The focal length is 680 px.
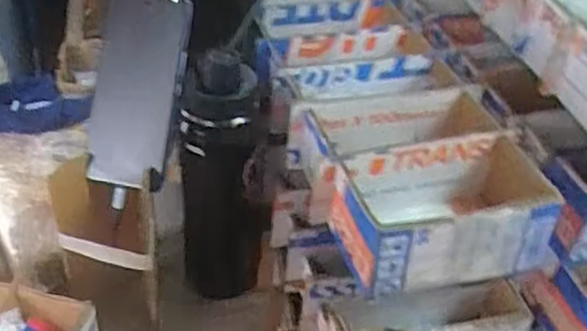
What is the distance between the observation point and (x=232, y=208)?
700mm

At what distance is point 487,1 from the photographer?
67.8 cm

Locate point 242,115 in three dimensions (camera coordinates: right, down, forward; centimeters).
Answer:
(-4.4, -4.3, 58.6)

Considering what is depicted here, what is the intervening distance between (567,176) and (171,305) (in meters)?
0.417

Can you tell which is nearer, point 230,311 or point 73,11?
point 230,311

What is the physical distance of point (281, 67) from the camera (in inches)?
24.91

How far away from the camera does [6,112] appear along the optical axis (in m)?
0.796

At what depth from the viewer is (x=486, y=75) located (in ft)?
2.127

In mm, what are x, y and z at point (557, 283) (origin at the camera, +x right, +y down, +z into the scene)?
(226, 101, 587)

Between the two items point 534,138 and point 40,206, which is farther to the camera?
point 40,206

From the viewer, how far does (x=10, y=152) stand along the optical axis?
2.403ft

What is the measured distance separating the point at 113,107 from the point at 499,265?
84.0 centimetres

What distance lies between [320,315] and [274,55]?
0.268 metres

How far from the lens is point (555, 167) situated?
0.564 metres

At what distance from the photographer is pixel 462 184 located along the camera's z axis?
1.971 ft

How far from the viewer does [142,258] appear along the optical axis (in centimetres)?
59.3

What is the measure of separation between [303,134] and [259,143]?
0.056m

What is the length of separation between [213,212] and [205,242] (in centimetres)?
5.5

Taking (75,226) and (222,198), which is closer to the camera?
(75,226)

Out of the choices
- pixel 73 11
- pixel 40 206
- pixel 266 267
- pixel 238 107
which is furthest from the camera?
pixel 73 11

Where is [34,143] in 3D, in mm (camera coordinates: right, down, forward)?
(-281, -23, 733)

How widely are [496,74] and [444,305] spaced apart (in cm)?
22.8

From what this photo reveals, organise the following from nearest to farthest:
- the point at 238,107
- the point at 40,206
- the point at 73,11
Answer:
the point at 238,107
the point at 40,206
the point at 73,11
